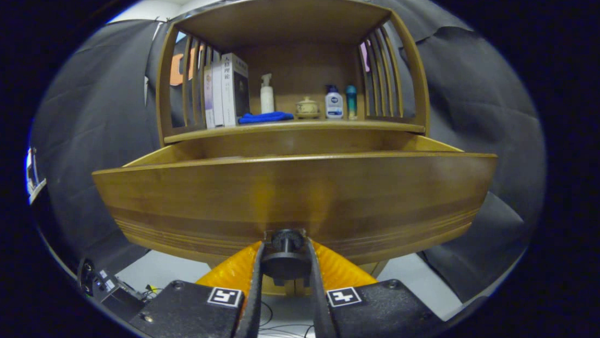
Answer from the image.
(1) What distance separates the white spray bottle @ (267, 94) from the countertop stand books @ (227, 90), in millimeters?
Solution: roughly 147 millimeters
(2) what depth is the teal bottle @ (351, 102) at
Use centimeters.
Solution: 56.5 centimeters from the camera.
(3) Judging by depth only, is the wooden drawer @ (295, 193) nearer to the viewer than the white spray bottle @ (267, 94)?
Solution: yes
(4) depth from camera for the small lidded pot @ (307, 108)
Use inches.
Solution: 20.4 inches from the camera.
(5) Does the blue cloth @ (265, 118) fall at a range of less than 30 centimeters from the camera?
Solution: no
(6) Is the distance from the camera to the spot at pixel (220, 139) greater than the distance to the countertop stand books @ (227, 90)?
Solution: no
